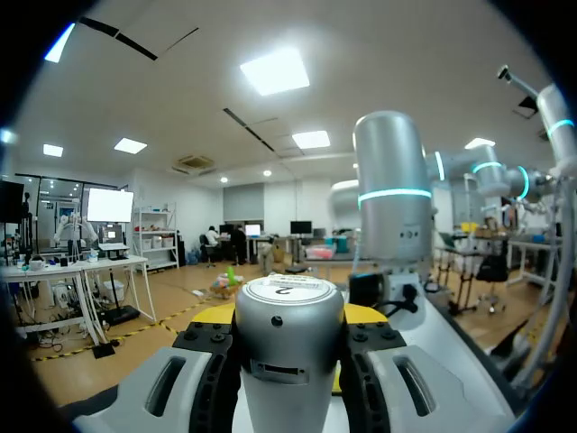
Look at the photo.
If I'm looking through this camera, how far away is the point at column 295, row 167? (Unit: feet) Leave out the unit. 15.1
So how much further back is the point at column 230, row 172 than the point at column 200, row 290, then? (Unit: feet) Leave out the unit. 6.0
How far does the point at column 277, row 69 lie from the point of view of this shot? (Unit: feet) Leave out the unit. 4.7
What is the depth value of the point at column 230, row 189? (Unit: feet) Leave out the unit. 19.6
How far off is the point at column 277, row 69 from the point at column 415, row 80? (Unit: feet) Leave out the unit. 5.2
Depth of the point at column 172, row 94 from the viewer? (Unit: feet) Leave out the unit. 5.2
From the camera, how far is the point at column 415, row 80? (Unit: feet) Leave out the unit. 4.6
